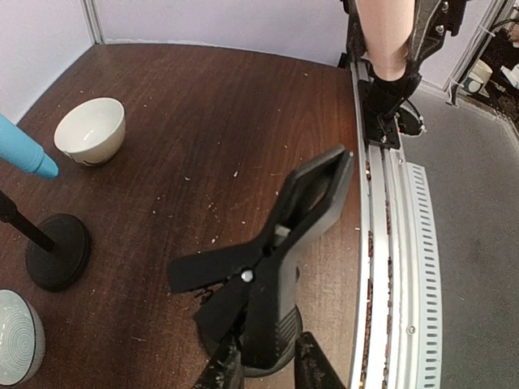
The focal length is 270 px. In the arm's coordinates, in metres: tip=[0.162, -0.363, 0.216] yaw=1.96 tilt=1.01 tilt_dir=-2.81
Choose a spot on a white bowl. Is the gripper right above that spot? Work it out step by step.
White bowl: at (89, 135)
Spot straight below the gripper: (269, 344)
Error right in the image ≈ -0.277 m
Error up in the image ≈ 0.287 m
Image right, in the arm's axes = (cos(yaw), sin(yaw)) = (cos(1.96), sin(1.96)) = (-0.379, 0.925)
Image up, in the arm's axes = (-sin(yaw), cos(yaw)) = (-0.925, -0.379)
Move = error right · image right + error up · image up = -0.277 · (-0.379, 0.925) + 0.287 · (-0.925, -0.379) = (-0.160, -0.365) m
Goal = tip + move = (0.162, -0.363) + (-0.160, -0.365) = (0.002, -0.728) m
Length of the move = √((-0.160)² + (-0.365)²) = 0.399 m
Lined up (within 0.02 m)? 0.399 ≥ 0.02, so no
